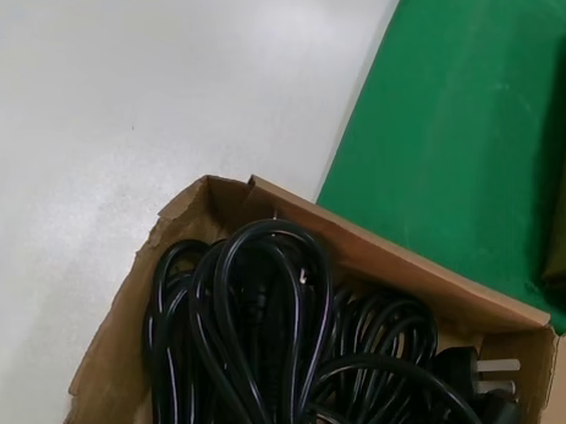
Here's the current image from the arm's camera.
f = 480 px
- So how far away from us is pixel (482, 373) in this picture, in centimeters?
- Its depth is about 26.7 cm.
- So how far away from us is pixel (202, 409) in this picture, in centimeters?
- Its depth is about 20.9 cm.
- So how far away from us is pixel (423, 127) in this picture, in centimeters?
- Its depth is about 34.5 cm.
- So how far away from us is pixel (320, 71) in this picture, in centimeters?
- Its depth is about 33.8 cm.
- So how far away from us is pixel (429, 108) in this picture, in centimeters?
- Its depth is about 35.2 cm.
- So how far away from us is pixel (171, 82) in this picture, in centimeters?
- Its depth is about 30.2 cm.
